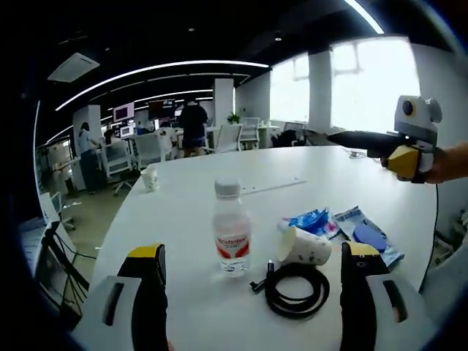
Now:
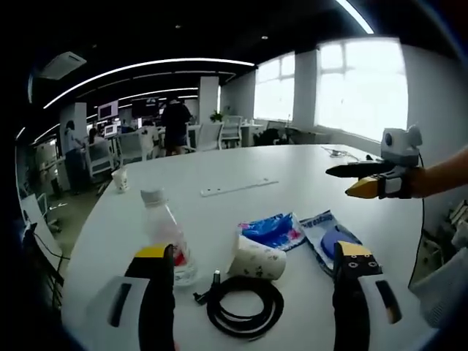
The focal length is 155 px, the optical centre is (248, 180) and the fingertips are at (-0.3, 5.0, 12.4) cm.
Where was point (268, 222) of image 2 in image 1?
[306, 217]
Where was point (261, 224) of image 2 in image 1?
[301, 218]
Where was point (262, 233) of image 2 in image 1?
[305, 226]
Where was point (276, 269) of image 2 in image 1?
[324, 254]
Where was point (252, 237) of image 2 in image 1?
[300, 228]
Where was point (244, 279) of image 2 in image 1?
[295, 266]
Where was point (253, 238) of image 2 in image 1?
[302, 228]
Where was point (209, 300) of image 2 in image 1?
[266, 286]
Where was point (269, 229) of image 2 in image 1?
[309, 223]
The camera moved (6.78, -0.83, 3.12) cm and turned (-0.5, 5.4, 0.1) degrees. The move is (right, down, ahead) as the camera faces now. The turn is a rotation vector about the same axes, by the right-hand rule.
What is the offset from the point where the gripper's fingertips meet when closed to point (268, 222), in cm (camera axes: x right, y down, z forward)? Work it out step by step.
In image 1: (306, 217)
Lens distortion: too large to triangulate
Depth ~ 36.1 cm
Right of the camera ~ 4.7 cm
Down from the camera ~ 10.2 cm
Offset = (right, down, depth) - fingertips = (4.7, 10.2, 36.1) - (-0.3, 5.0, 12.4) = (5.0, 5.2, 23.7) cm
Is that point where the fingertips would close? no
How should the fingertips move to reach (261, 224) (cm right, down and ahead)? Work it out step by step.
In image 1: (301, 218)
Lens distortion: too large to triangulate
Depth ~ 35.5 cm
Right of the camera ~ 3.1 cm
Down from the camera ~ 10.3 cm
Offset = (right, down, depth) - fingertips = (3.1, 10.3, 35.5) - (-0.3, 5.0, 12.4) = (3.4, 5.3, 23.1) cm
Is that point where the fingertips would close? no
